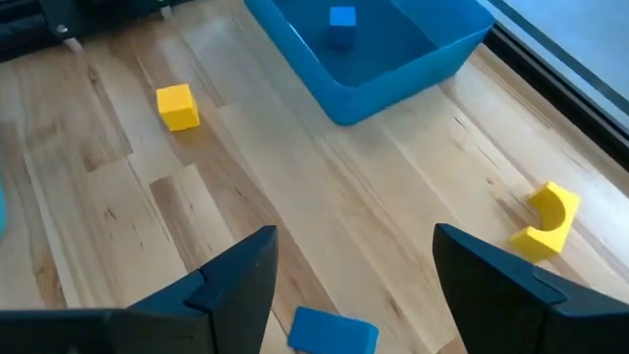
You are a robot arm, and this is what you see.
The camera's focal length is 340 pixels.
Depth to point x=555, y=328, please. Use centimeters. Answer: 5.6 cm.
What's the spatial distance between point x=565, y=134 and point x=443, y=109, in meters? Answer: 0.131 m.
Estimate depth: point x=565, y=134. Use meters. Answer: 0.349 m.
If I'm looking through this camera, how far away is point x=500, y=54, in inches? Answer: 15.6 in.
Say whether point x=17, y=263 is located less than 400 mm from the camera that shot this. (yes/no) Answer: Yes.
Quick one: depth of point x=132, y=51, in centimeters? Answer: 38.7 cm.
